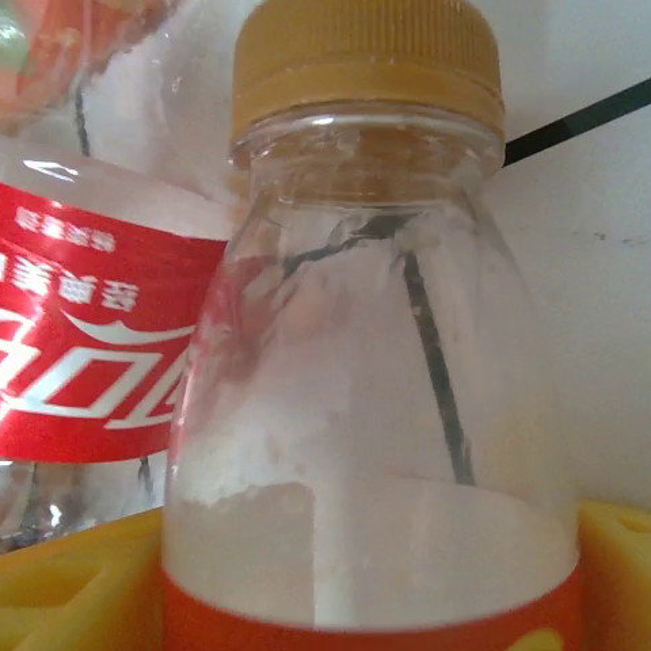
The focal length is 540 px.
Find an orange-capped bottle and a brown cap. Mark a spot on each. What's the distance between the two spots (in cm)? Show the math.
Orange-capped bottle: at (370, 495), depth ≈ 5.9 cm
Brown cap: at (425, 53), depth ≈ 7.0 cm
Gap in the image plane ≈ 5.5 cm
Depth gap = 7.0 − 5.9 = 1.1 cm
Total distance = √(gap in the image plane² + depth gap²) = √(5.5² + 1.1²) = 5.6 cm
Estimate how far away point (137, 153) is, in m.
0.154
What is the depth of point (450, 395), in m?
0.063
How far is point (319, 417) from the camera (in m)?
0.062
